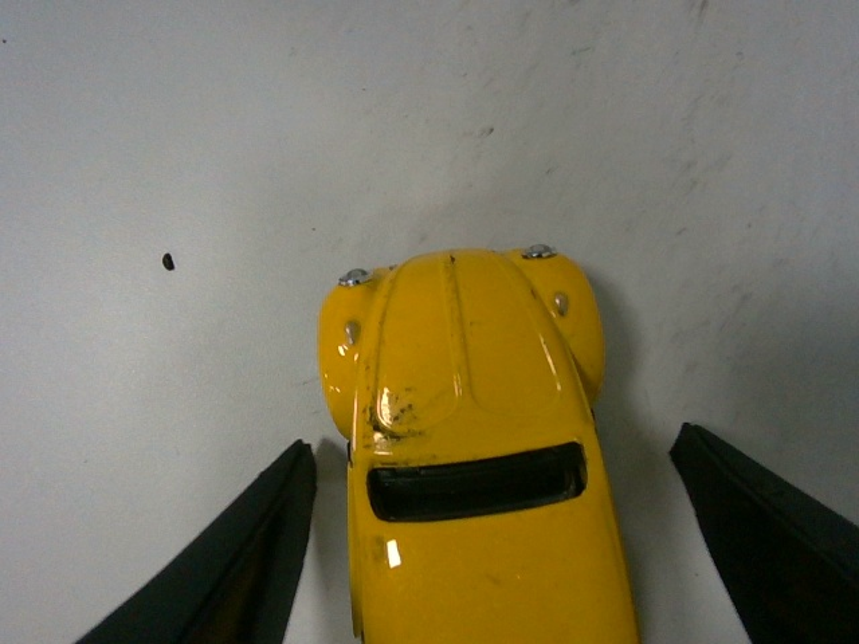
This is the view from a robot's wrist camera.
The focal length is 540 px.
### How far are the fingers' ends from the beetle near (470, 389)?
Approx. 22 mm.

